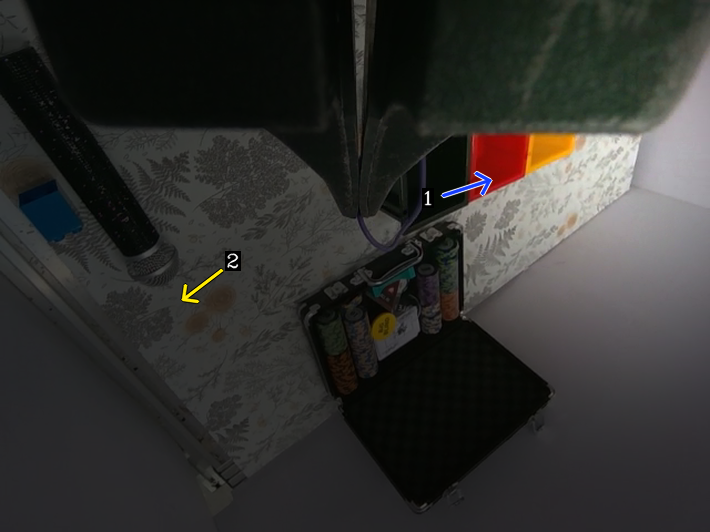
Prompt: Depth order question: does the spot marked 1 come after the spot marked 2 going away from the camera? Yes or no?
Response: Yes

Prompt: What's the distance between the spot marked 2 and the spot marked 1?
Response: Around 17.8 inches

